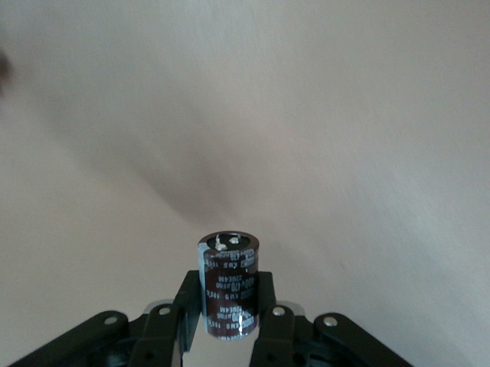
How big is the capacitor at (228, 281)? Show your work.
True size ≈ 5.1 cm
Endpoints: (228, 231), (228, 339)
Size in the image = 339 − 231 = 108 px
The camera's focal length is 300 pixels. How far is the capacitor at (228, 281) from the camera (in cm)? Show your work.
Distance from the camera = focal length × true size ÷ size in the image = 300 × 5.1 ÷ 108 = 14.2 cm
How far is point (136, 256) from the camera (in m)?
0.244
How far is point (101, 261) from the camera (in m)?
0.249
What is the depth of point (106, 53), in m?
0.203
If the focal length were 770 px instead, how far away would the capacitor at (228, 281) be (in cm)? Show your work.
Distance from the camera = focal length × true size ÷ size in the image = 770 × 5.1 ÷ 108 = 36.4 cm
